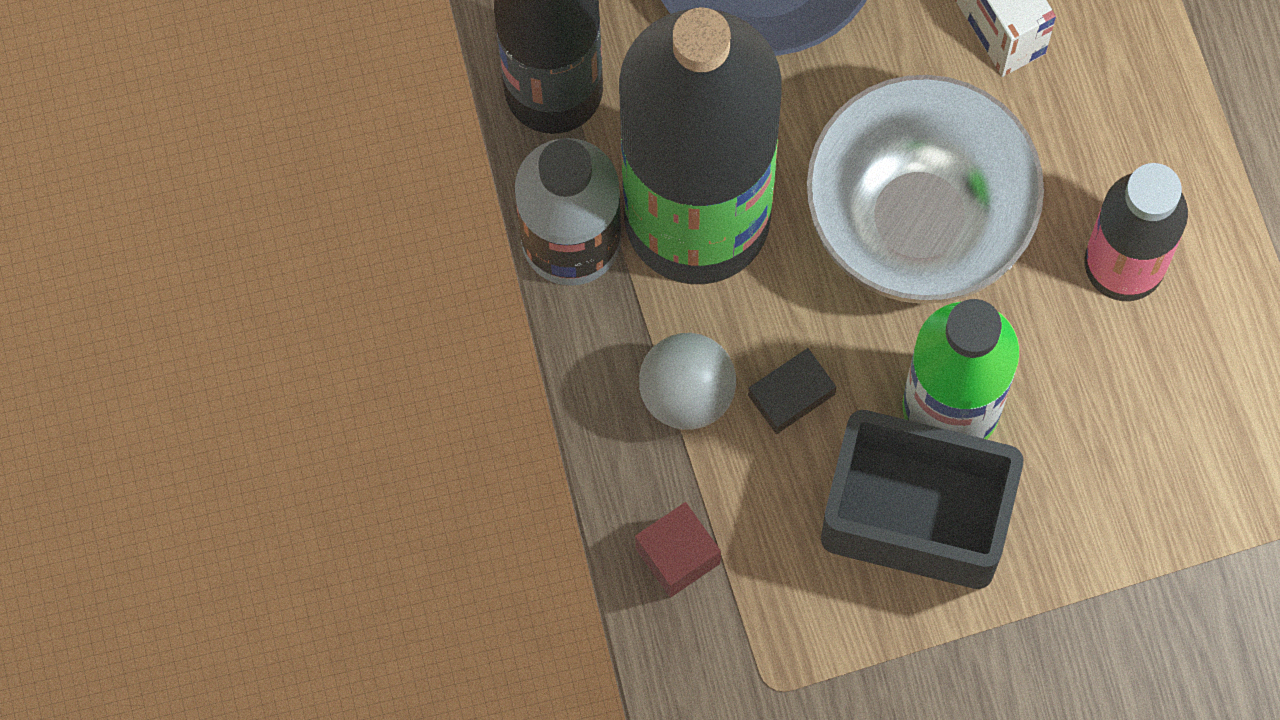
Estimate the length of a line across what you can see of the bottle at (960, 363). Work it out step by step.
True size ≈ 5.7 cm
Edges: (913, 352), (1013, 377)
Apparent size = √((1013 − 913)² + (377 − 352)²) = 103 px
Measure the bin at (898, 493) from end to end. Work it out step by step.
True size ≈ 10.2 cm
Edges: (834, 477), (1009, 521)
Apparent size = √((1009 − 834)² + (521 − 477)²) = 180 px
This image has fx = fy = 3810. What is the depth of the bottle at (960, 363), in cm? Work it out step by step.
Depth = focal length × true size / apparent size = 3810 × 5.7 / 103 = 210.8 cm
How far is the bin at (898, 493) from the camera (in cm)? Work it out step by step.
Depth = focal length × true size / apparent size = 3810 × 10.2 / 180 = 215.9 cm
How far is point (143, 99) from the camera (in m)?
3.223
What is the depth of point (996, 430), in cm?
224.5
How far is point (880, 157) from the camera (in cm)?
228.1
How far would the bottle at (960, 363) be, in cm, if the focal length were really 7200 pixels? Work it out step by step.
Depth = focal length × true size / apparent size = 7200 × 5.7 / 103 = 398.4 cm
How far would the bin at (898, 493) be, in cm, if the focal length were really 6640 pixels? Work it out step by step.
Depth = focal length × true size / apparent size = 6640 × 10.2 / 180 = 376.3 cm
